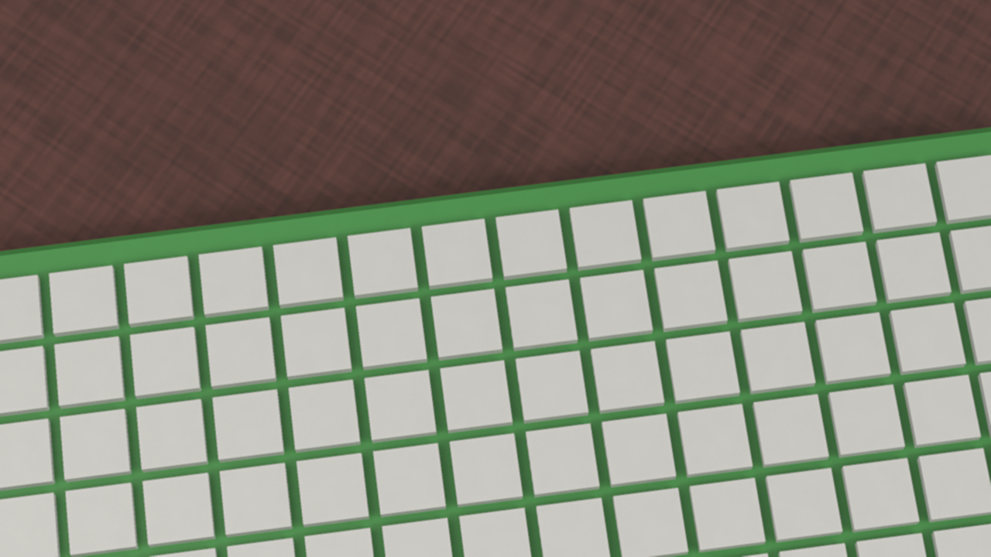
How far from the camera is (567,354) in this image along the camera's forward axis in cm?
59.6

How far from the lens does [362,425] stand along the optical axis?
0.594 metres

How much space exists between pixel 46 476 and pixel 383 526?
0.084 metres

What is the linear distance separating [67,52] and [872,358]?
9.05 inches

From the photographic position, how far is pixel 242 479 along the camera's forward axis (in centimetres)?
58.7

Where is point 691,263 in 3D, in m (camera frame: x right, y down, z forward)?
(0.050, -0.004, 0.607)

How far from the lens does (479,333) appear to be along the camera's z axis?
59.8cm

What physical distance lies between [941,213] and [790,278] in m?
0.044

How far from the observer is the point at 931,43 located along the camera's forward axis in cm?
64.4

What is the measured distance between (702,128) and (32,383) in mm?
187

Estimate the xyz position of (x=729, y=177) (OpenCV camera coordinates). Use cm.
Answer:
(6.0, -2.6, 61.4)

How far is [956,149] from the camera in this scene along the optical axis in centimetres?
61.7

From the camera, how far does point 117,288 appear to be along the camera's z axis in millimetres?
606

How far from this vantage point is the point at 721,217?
608 millimetres

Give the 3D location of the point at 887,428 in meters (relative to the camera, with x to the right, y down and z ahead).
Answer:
(0.097, 0.037, 0.590)

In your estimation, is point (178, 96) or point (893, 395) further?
point (178, 96)

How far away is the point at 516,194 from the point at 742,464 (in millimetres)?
91

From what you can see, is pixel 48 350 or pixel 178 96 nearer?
pixel 48 350

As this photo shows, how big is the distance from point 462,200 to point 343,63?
0.058 m

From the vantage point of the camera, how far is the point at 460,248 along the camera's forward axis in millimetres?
605
